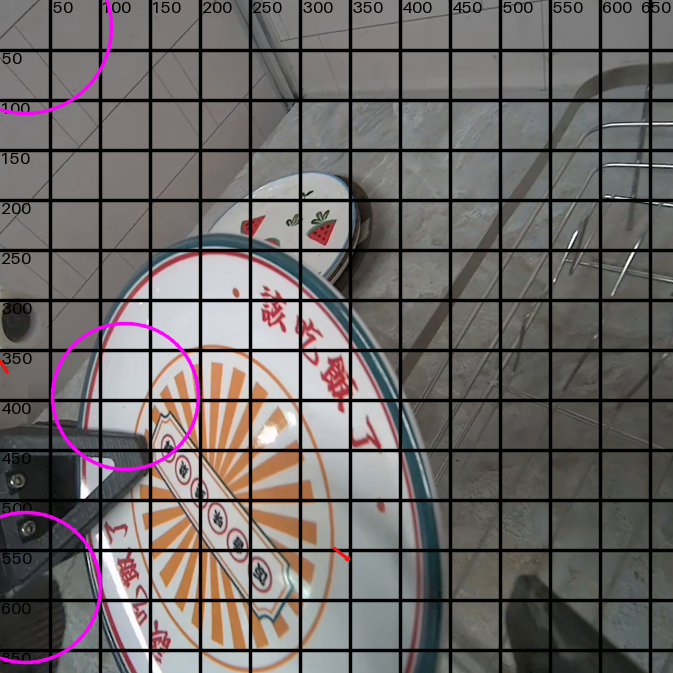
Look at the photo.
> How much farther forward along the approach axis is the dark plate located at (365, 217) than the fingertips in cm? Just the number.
41.2
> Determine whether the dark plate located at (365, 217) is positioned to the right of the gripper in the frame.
yep
